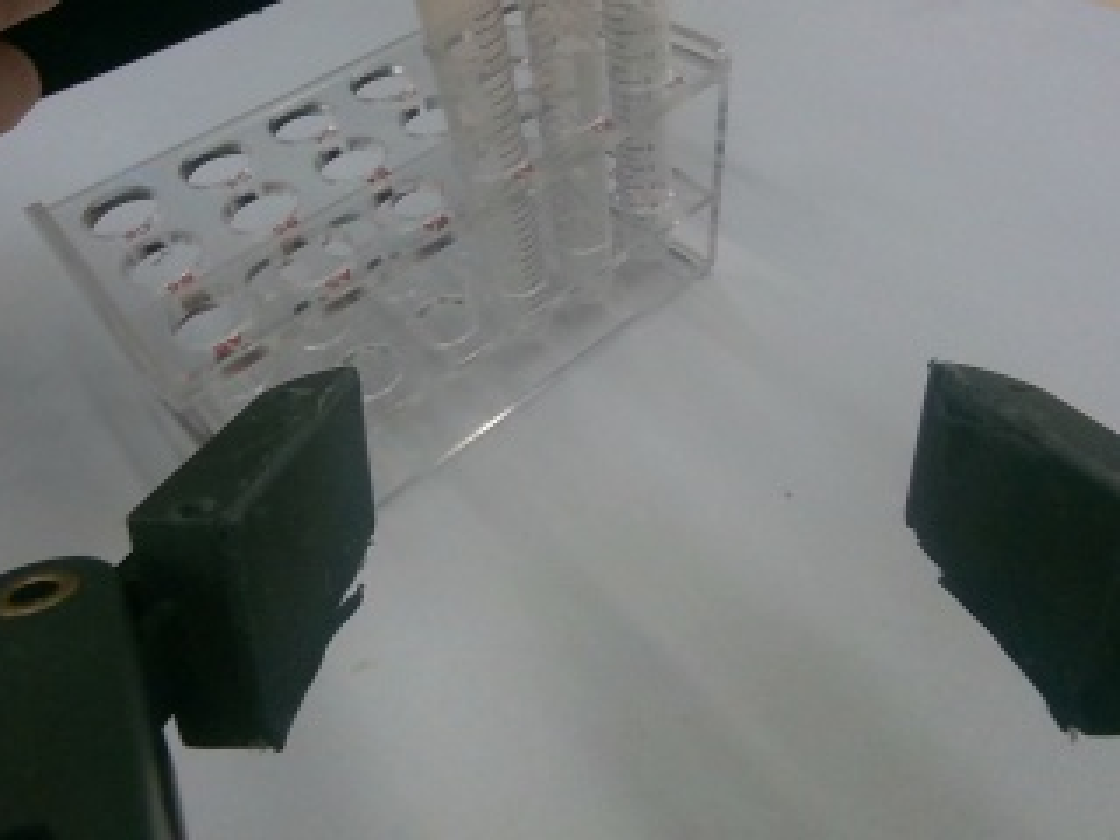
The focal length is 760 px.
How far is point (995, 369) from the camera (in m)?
0.214
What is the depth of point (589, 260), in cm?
21.1
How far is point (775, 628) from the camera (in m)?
0.175
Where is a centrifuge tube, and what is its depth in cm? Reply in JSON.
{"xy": [467, 40], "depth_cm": 14.6}
